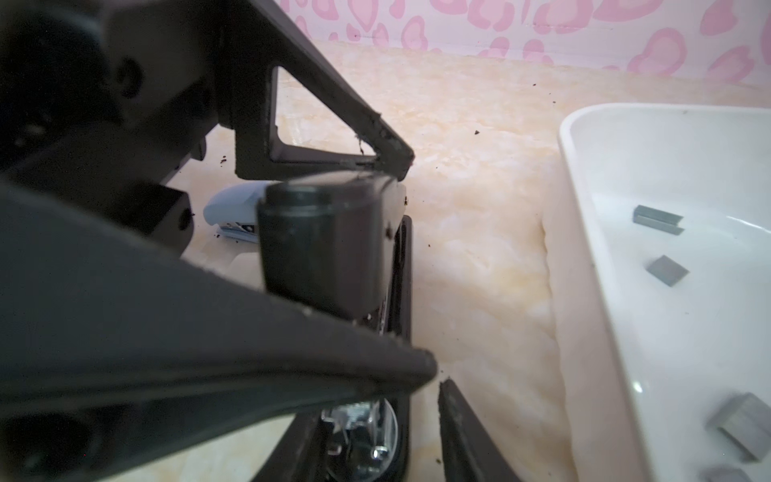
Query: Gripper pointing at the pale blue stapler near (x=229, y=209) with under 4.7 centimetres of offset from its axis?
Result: no
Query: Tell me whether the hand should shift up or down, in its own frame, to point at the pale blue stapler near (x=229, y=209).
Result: up
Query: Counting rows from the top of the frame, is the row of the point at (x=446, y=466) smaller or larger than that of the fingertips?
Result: larger
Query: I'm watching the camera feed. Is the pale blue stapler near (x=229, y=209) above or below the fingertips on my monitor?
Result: above
